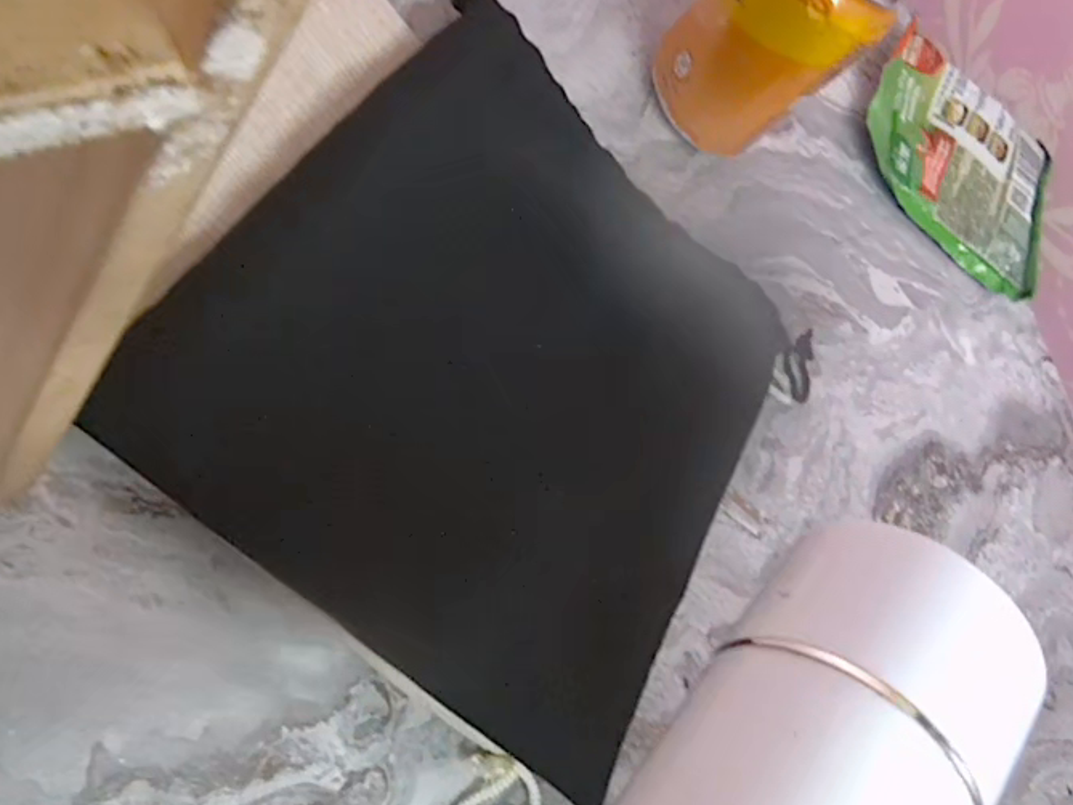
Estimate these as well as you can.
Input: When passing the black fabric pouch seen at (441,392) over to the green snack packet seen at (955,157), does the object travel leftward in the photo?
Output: no
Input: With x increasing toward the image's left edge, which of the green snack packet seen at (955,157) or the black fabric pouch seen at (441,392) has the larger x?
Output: the black fabric pouch
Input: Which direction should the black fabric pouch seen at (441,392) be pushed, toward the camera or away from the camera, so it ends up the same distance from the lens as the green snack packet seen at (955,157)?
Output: away from the camera
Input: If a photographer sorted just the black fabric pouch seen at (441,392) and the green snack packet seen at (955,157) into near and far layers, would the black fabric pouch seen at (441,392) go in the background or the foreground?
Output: the foreground
